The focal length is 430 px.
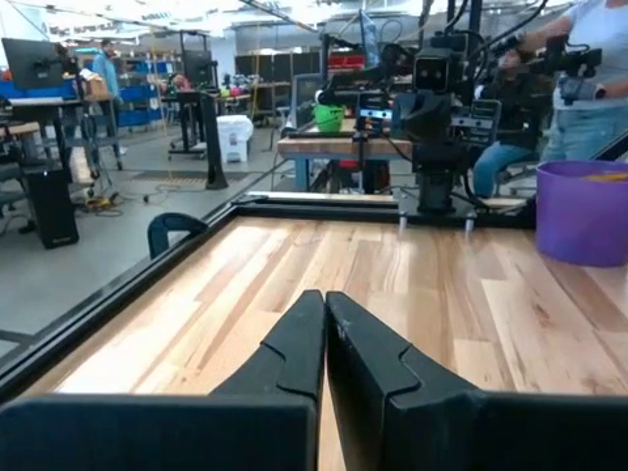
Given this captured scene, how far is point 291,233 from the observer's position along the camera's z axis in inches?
28.25

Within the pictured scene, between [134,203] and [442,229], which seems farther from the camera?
[134,203]

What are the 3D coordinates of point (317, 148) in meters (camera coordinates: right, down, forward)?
(0.011, -0.367, 1.801)

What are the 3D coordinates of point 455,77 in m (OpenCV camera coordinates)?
(0.180, -0.201, 0.551)

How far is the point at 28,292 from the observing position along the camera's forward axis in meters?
2.41

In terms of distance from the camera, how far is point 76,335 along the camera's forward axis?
0.41 m

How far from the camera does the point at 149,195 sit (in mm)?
4410

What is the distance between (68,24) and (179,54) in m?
1.27

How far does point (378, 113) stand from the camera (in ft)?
1.94

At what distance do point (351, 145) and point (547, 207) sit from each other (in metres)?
1.23

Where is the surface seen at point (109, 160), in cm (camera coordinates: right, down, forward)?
(-284.0, -104.3, 569.8)

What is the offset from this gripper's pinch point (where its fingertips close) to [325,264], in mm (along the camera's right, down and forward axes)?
(11, 21, 484)

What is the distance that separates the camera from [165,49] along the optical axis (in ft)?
16.89

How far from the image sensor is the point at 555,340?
1.373 feet

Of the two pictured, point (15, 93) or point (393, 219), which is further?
point (15, 93)

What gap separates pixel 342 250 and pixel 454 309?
0.21 metres

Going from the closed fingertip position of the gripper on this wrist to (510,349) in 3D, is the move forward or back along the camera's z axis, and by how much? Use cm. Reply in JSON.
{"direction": "forward", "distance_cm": 29.6}

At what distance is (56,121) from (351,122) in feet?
10.98

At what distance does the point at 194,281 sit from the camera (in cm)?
55.0

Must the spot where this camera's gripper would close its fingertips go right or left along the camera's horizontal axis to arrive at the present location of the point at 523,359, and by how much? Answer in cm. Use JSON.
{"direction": "right", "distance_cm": 18.6}

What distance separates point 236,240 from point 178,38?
17.267 feet

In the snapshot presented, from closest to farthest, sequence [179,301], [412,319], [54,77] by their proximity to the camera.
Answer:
[412,319]
[179,301]
[54,77]

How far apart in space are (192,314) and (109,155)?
6191mm

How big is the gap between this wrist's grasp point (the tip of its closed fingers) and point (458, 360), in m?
0.32

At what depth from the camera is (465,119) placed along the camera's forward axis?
0.55 meters

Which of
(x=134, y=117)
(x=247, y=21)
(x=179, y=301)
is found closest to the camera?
(x=179, y=301)
